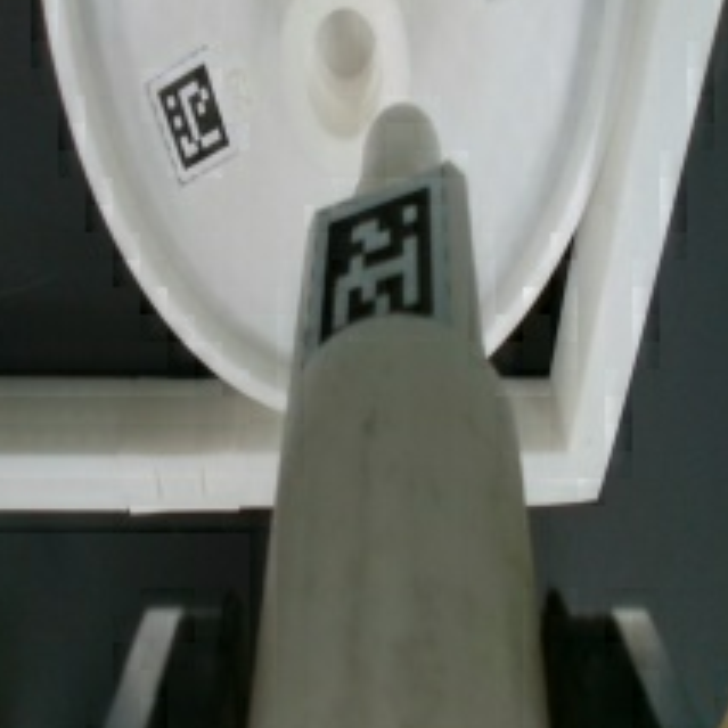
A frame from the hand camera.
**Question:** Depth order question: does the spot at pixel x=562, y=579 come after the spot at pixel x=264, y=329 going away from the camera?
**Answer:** Yes.

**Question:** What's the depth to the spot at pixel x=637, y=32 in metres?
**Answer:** 0.186 m.

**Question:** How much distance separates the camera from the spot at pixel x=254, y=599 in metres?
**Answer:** Close to 0.326 m.

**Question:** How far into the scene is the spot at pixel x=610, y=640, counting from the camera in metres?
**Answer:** Approximately 0.079 m.

